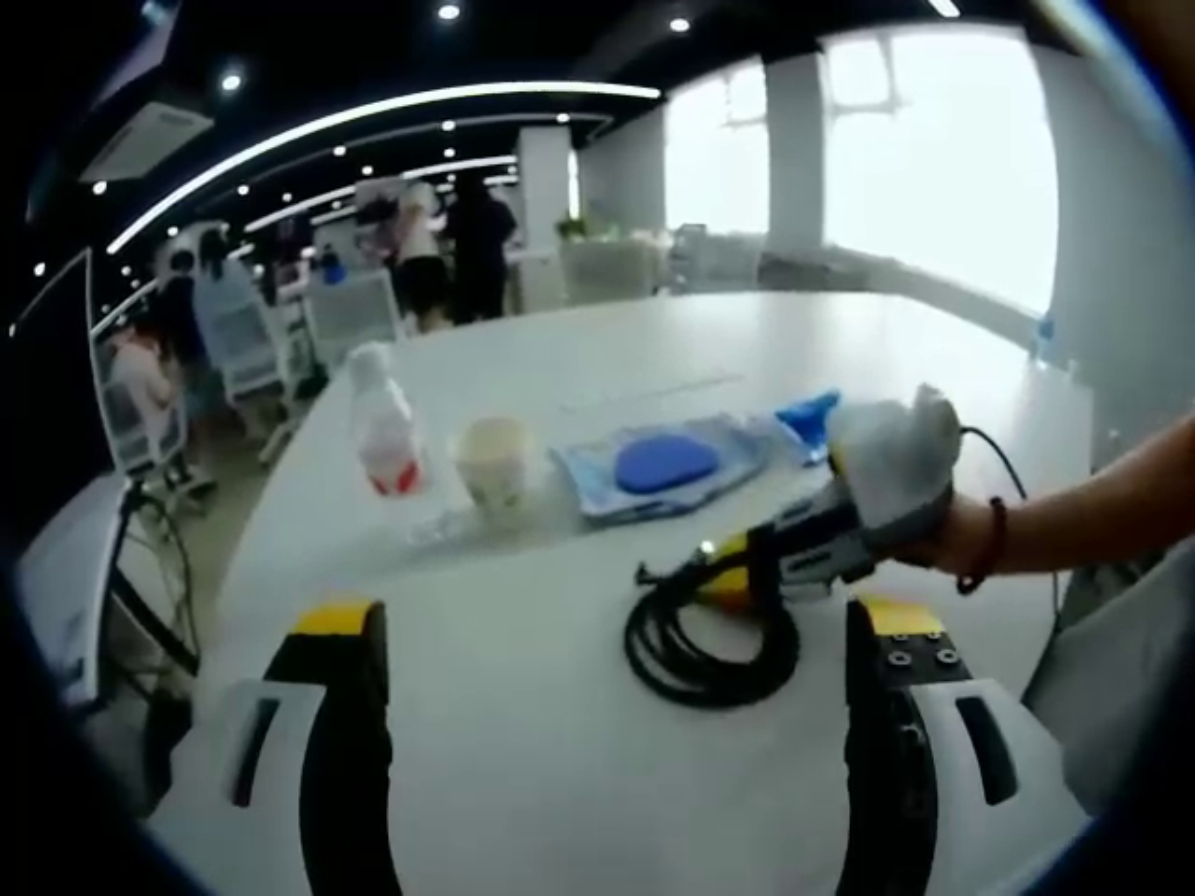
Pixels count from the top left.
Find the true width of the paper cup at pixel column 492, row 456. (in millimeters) 55 mm
